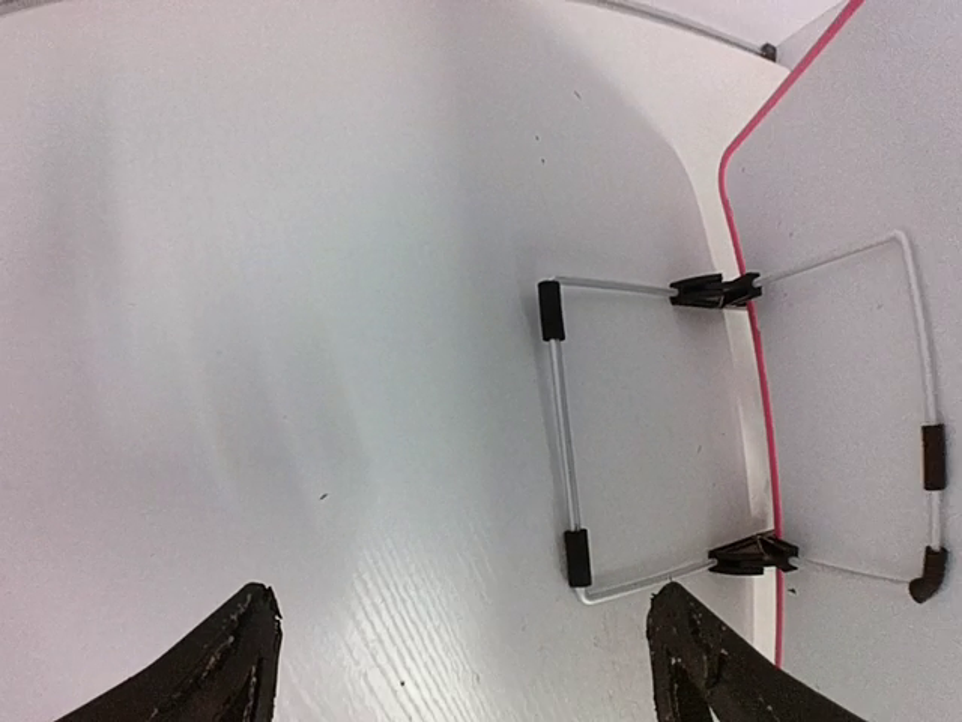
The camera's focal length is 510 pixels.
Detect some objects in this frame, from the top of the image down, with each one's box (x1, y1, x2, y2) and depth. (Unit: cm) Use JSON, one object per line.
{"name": "black clip", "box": [670, 272, 762, 308], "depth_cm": 27.1}
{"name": "black clip", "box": [708, 531, 800, 576], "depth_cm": 24.1}

